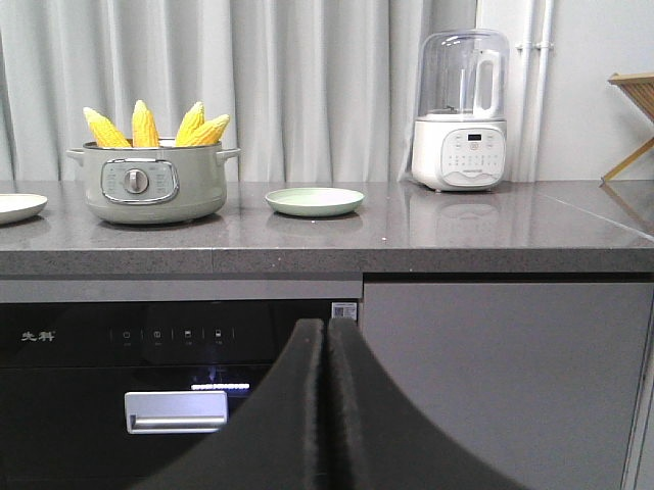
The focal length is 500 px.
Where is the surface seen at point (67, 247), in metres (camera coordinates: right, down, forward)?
(-0.392, 0.028, 0.764)

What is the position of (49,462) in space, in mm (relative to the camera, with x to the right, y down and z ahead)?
(-469, 394, 853)

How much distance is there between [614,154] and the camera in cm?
139.0

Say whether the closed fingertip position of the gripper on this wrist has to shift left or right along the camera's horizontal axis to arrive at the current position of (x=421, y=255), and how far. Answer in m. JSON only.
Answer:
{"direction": "right", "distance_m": 0.142}

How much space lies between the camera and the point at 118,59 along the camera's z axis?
127.4cm

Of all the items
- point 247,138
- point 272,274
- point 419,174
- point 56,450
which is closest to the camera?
point 272,274

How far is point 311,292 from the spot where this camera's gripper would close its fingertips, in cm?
67.8

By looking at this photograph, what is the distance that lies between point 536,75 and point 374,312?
34.67 inches

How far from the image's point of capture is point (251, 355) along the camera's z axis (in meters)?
0.82

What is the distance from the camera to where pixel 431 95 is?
50.15 inches

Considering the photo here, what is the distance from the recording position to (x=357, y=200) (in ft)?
3.16

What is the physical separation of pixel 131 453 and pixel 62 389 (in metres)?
0.16

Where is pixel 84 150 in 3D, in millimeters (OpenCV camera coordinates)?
(-419, -134, 872)

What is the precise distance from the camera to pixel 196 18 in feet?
4.22

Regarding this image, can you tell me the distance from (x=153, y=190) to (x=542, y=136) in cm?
103.3

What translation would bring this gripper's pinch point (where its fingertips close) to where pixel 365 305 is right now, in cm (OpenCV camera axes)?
(5.7, 9.2, 68.0)

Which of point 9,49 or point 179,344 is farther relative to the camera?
point 9,49

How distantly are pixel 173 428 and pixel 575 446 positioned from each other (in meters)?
0.68

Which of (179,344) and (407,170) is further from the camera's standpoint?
(407,170)

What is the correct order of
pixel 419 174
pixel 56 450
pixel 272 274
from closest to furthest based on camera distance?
pixel 272 274 < pixel 56 450 < pixel 419 174

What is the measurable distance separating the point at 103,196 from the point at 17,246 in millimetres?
146

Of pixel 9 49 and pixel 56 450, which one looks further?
pixel 9 49

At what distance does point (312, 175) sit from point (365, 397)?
131.0cm

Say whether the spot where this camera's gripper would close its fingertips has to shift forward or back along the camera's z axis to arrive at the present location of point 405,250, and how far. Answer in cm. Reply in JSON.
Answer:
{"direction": "forward", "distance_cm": 65.1}

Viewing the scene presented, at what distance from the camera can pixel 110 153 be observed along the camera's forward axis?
82.6cm

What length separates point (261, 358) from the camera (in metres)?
0.82

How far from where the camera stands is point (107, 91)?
133.7 cm
